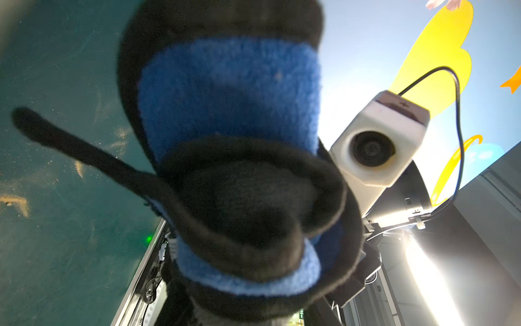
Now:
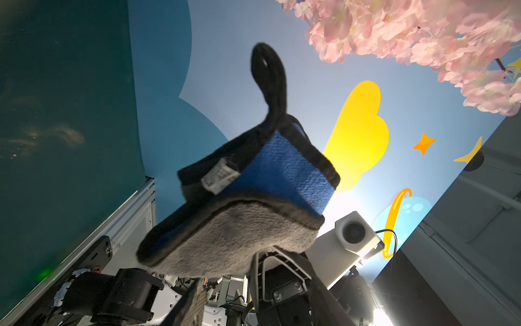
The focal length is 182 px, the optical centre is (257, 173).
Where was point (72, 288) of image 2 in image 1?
[168, 246]
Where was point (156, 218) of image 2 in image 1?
hidden
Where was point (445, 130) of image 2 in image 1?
out of view
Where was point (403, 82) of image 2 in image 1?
out of view
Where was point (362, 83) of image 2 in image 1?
[449, 7]
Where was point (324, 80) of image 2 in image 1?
[394, 12]
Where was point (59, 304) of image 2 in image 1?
[162, 257]
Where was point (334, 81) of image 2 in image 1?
[408, 10]
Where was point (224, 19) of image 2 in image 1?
out of view
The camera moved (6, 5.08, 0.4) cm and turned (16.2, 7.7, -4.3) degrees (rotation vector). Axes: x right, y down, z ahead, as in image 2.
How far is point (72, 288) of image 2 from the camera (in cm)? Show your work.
Same point in image 1: (168, 246)
Lens distortion: small, but non-square pixels can throw off triangulation
Estimated depth ≈ 31.0 cm
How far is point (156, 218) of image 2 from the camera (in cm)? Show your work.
Same point in image 1: hidden, so can't triangulate
Estimated depth ≈ 60.5 cm
